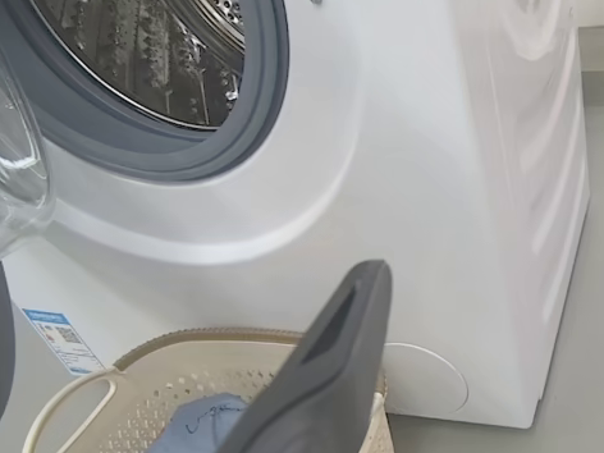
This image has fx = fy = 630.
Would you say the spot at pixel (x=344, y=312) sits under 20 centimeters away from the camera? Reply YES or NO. YES.
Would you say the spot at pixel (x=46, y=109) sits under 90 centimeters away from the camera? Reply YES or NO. YES.
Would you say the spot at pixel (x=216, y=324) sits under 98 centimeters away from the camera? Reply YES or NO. YES.
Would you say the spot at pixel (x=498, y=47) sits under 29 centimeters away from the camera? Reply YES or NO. NO.
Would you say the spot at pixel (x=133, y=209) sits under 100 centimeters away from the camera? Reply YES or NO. YES.
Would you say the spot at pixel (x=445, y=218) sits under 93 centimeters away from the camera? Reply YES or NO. YES.
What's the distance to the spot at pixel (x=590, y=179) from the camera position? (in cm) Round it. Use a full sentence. From the lens, the spot at pixel (x=590, y=179) is about 93 centimeters away.
